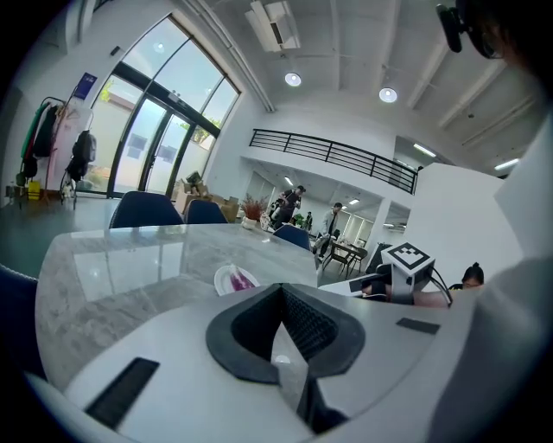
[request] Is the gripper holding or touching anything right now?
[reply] No, it doesn't appear to be holding anything.
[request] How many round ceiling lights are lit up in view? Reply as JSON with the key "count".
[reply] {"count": 2}
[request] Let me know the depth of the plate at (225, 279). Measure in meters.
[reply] 0.35 m
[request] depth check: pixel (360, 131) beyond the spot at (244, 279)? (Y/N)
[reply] Y
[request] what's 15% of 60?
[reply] It's 9.
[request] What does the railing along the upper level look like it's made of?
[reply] It looks like black-painted metal bars.
